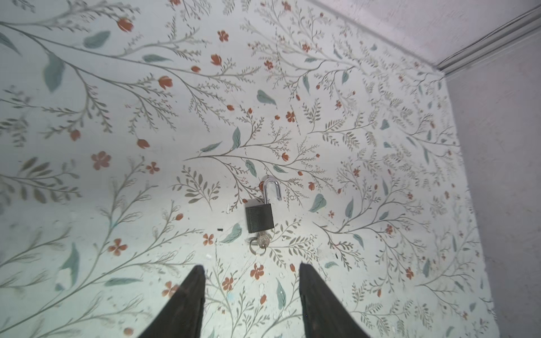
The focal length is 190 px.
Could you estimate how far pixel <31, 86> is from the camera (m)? 0.175m
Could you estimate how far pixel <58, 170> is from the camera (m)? 0.171m
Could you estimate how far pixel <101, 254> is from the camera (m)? 0.171m
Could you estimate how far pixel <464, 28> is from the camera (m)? 0.449m
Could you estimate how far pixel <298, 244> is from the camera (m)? 0.248m
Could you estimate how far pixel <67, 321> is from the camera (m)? 0.155m
